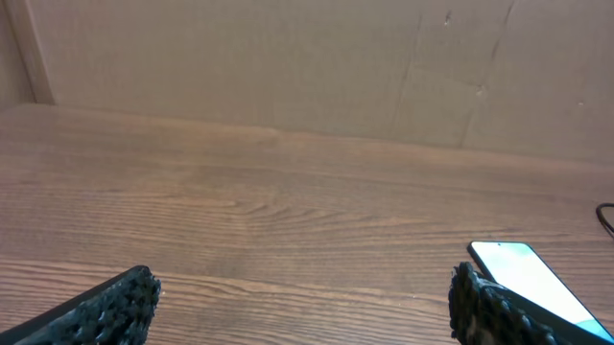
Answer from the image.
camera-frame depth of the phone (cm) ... 32.1
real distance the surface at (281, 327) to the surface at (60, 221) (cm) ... 27.6
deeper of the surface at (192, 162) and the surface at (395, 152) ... surface at (395, 152)
